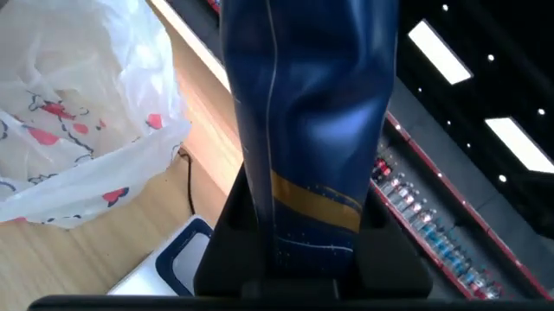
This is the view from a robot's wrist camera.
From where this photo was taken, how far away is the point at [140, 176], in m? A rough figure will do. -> Close to 0.25 m.
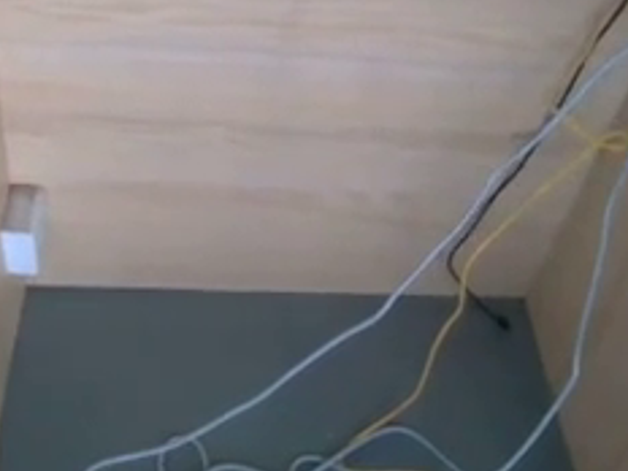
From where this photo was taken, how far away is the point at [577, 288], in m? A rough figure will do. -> Close to 1.19 m.
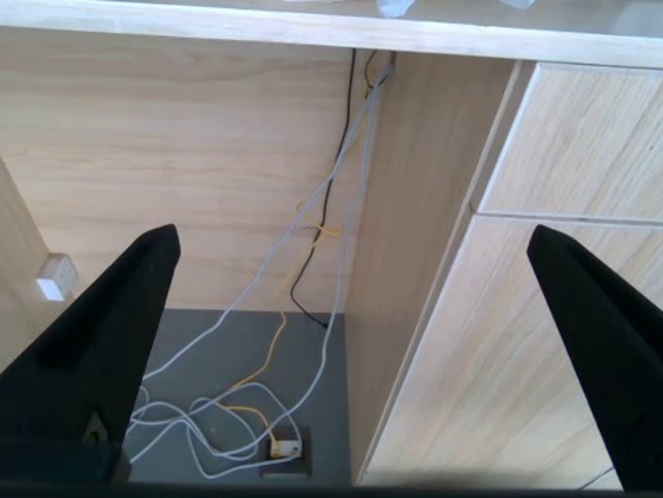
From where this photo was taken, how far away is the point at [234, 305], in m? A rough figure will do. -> Close to 1.23 m.
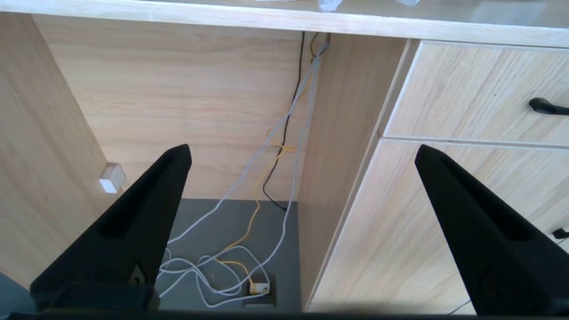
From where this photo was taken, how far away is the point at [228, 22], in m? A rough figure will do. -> Close to 0.27 m.
